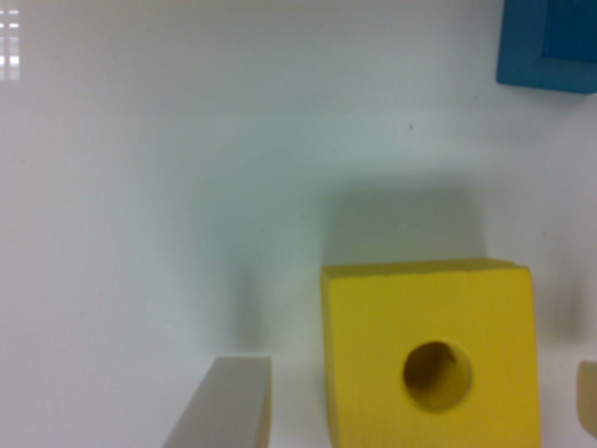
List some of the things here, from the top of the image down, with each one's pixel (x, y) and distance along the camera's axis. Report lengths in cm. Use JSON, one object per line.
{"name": "blue block", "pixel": [545, 43], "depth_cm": 14.1}
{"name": "yellow block with hole", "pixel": [430, 353], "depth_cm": 15.9}

